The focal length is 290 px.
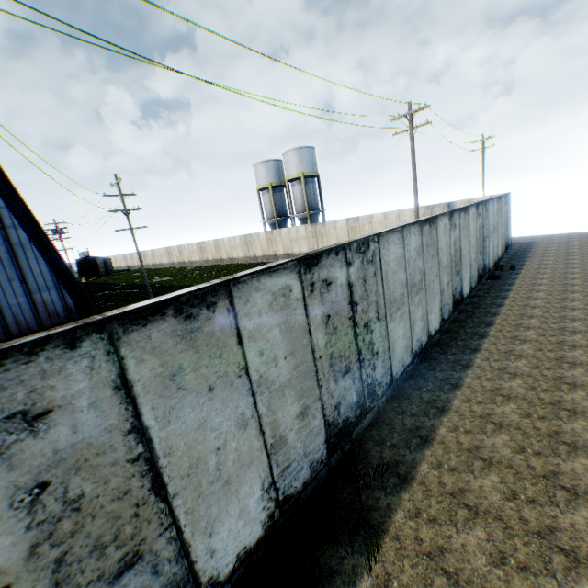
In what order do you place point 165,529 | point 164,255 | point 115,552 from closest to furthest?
point 115,552 < point 165,529 < point 164,255

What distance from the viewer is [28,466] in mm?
2119

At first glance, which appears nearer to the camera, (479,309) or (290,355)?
(290,355)

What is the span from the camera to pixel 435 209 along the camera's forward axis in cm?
2159

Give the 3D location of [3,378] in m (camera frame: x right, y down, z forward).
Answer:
(-1.98, 0.58, 2.00)

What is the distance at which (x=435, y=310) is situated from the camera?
28.5ft

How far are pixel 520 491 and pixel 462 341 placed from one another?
5.14 metres

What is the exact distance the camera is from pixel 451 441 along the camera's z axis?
5.34 meters

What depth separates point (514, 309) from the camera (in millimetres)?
10469

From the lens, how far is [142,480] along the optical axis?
271 cm

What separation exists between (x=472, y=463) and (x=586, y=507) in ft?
4.36

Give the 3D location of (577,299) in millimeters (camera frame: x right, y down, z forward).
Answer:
(9949, 210, 10320)

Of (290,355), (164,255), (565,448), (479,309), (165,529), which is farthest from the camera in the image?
(164,255)

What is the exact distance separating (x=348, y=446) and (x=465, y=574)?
7.27 ft

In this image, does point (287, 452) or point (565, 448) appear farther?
point (565, 448)

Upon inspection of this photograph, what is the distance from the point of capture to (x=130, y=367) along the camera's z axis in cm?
259

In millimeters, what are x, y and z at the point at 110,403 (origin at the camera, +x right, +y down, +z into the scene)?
(-1551, 929, 2488)

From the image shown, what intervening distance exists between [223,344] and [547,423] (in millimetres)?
6070

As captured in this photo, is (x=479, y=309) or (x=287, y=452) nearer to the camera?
(x=287, y=452)

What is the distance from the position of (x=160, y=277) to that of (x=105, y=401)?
4155cm

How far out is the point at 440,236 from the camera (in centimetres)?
873

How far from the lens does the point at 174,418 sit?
2904mm

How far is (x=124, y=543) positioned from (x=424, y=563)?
3459 mm
